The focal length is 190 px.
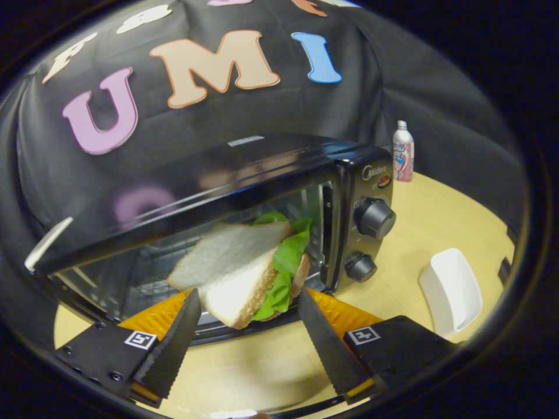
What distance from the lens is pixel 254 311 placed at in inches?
4.91

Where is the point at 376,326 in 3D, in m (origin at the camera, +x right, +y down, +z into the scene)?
(0.052, 0.064, 0.068)

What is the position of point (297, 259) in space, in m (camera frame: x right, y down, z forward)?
(0.015, 0.046, 0.150)

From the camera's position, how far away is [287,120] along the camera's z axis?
1.873 ft

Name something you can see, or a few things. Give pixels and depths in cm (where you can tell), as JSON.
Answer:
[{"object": "lowered door", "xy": [223, 335], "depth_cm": 16.2}, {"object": "white strip", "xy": [49, 241]}, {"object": "black toaster oven", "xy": [282, 169]}, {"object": "white oblong dish", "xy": [450, 291]}, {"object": "light wooden table", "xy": [427, 221]}]

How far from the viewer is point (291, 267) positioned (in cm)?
14.6

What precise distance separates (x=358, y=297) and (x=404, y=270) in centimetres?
9.4

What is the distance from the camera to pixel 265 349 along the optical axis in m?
0.161

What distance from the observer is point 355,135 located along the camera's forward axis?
27.93 inches

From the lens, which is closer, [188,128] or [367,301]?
[367,301]

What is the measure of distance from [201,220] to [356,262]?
15.2cm

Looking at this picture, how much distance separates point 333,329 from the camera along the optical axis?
0.256ft

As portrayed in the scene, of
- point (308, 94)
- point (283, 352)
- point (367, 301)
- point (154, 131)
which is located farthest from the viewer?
point (308, 94)

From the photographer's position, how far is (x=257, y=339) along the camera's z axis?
175 millimetres

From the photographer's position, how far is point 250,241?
162mm

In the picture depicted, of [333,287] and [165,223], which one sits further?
[333,287]

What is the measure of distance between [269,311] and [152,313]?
87mm

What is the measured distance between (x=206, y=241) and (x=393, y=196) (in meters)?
0.452
